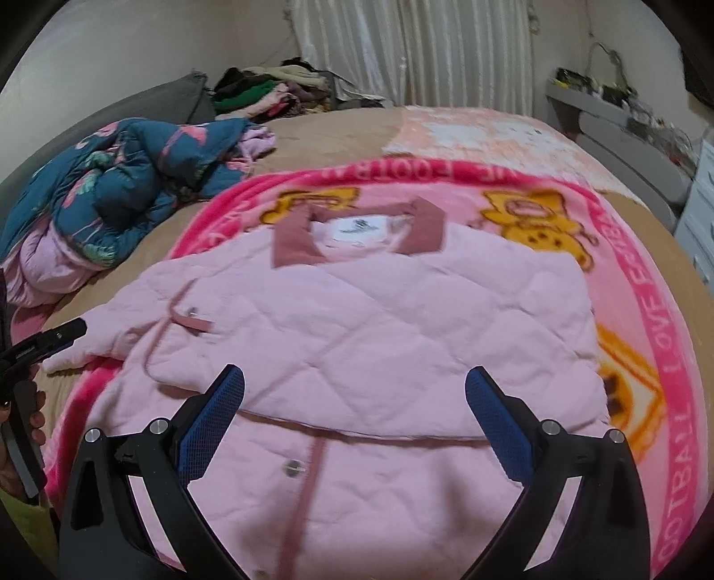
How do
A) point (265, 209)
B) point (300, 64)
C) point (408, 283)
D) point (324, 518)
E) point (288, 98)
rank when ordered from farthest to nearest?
1. point (300, 64)
2. point (288, 98)
3. point (265, 209)
4. point (408, 283)
5. point (324, 518)

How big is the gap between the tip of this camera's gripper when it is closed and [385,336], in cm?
8.5

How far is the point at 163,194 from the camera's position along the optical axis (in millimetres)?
650

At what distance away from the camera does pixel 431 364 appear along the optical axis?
193mm

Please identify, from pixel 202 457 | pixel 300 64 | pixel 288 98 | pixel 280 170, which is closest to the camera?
pixel 202 457

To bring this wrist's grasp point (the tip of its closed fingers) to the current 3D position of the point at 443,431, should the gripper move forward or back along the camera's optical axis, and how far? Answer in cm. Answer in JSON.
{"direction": "forward", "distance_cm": 3.1}

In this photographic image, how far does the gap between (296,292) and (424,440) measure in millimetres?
172

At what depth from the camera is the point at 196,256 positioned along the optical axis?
0.387m

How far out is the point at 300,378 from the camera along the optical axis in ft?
0.653

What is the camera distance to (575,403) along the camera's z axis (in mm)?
148

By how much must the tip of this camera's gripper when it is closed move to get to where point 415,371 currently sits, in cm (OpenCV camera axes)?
(4.3, 2.1, 6.2)

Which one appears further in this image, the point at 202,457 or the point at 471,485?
the point at 471,485

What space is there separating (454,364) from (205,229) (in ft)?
1.805

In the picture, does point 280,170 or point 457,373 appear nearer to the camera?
point 457,373

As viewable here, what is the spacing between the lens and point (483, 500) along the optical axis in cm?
13.3

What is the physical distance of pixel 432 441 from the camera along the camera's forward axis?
17.4 centimetres

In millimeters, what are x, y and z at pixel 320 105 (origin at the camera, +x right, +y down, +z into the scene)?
(-296, -1612, 1943)

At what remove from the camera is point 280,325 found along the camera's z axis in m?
0.230

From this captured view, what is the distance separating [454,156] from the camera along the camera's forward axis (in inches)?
23.74

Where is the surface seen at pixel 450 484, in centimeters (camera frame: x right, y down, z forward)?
(6.6, 13.3, 14.7)

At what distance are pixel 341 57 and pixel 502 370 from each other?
109.12 inches

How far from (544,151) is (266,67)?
252.6 centimetres

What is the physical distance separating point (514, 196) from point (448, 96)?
2245mm

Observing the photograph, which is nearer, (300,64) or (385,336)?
(385,336)

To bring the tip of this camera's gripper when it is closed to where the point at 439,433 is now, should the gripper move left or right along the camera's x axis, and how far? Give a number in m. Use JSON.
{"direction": "right", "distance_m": 0.056}

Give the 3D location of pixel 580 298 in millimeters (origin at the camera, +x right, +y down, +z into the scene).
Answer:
(218, 6, 198)

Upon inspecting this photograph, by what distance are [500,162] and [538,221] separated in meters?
0.293
